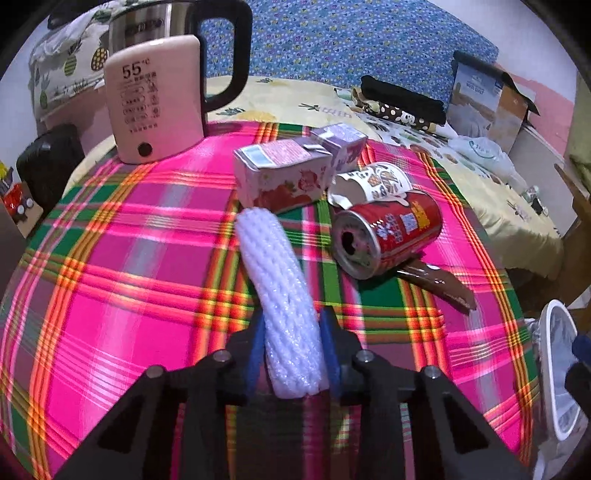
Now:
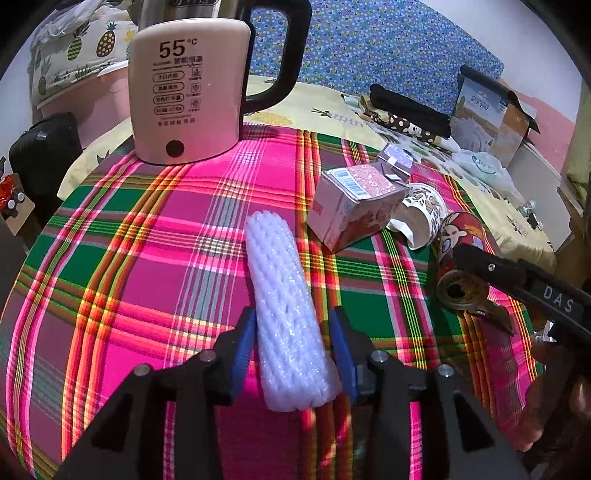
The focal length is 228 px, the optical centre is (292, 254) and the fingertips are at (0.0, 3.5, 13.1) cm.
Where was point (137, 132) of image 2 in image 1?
[117, 139]
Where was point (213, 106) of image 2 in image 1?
[172, 112]
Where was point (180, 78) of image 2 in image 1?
[141, 92]
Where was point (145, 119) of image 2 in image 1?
[120, 128]
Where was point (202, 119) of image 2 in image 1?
[164, 123]
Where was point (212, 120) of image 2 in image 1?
[173, 123]
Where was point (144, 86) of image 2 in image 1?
[116, 102]
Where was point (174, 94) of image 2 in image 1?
[138, 105]
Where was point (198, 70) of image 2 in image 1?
[154, 84]
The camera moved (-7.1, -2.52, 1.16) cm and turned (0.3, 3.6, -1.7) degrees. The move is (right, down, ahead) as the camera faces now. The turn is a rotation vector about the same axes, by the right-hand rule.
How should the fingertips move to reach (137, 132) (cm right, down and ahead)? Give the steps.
Same point in image 1: (117, 139)
Lens distortion: too large to triangulate
Depth ≈ 17.8 cm
Right of the camera ≈ -16.8 cm
Down from the camera ≈ -13.3 cm
From the fingertips = (right, down, depth) - fingertips = (-16.8, -13.3, 17.8) - (0.0, 3.5, 13.1) = (-16.8, -16.8, 4.7) cm
Would closing now pinch that exact spot? no
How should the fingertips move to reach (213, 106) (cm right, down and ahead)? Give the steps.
Same point in image 1: (172, 112)
Lens distortion: too large to triangulate
Depth ≈ 18.4 cm
Right of the camera ≈ -8.0 cm
Down from the camera ≈ -14.8 cm
From the fingertips = (right, down, depth) - fingertips = (-8.0, -14.8, 18.4) - (0.0, 3.5, 13.1) = (-8.0, -18.3, 5.3) cm
Would closing now pinch that exact spot? no
